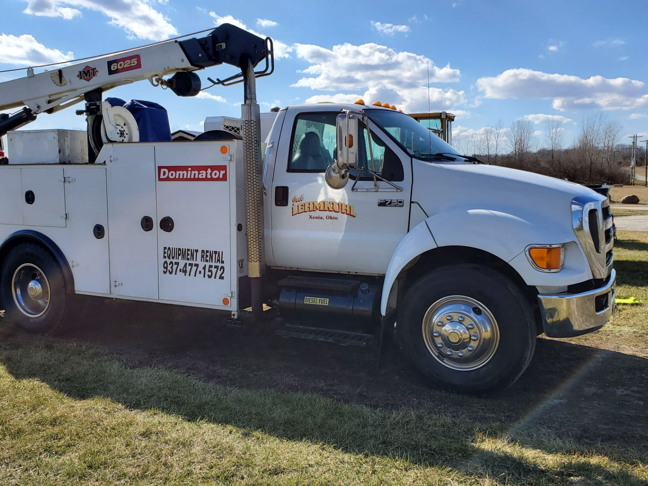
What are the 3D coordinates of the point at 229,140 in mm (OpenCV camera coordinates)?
(-878, -950, 5205)

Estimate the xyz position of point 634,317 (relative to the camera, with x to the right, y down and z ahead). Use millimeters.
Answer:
(3793, 913, 7136)

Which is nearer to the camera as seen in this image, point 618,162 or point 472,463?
point 472,463

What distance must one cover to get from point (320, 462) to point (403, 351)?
161 cm

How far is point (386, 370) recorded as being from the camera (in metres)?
5.28

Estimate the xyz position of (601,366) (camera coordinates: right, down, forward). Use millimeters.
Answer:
(2628, 1175, 5496)

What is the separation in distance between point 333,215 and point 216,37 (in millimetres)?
2288

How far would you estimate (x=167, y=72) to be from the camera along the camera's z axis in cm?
624

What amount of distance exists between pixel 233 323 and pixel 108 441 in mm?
2939

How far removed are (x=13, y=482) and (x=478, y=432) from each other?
2973 millimetres

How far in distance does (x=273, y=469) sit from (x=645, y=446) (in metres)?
2.46

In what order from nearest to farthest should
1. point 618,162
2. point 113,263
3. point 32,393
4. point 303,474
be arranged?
point 303,474 < point 32,393 < point 113,263 < point 618,162

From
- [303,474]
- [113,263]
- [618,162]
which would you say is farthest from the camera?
[618,162]

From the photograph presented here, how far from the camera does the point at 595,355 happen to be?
19.2 feet

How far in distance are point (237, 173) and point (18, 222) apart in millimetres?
2908

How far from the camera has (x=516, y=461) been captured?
3.53m

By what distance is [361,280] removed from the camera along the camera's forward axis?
207 inches

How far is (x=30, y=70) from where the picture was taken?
679cm

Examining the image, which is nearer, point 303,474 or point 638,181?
point 303,474

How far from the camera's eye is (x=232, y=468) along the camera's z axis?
132 inches

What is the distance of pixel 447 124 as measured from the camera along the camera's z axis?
11165 millimetres

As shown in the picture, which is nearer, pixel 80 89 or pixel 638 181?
pixel 80 89

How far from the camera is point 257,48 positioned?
19.4 feet
